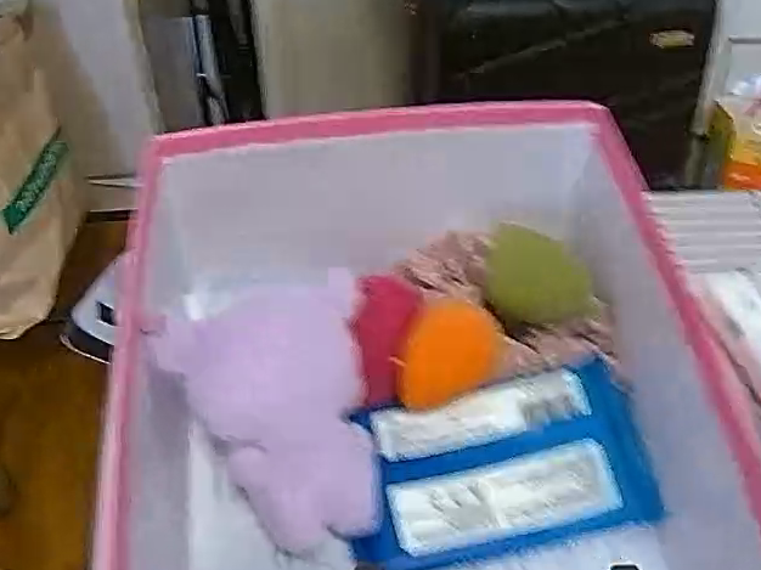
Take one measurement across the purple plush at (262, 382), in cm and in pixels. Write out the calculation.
Real span ≈ 10.6 cm
Edges: (249, 287), (286, 550)
Span in the image = √((286 − 249)² + (550 − 287)²) = 266 px
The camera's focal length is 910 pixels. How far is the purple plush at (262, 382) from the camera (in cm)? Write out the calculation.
Depth = focal length × real span ÷ span in the image = 910 × 10.6 ÷ 266 = 36.3 cm
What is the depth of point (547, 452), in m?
0.384
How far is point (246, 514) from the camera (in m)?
0.375
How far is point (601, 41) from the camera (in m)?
0.974
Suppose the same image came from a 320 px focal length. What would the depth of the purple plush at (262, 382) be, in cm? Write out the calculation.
Depth = focal length × real span ÷ span in the image = 320 × 10.6 ÷ 266 = 12.8 cm
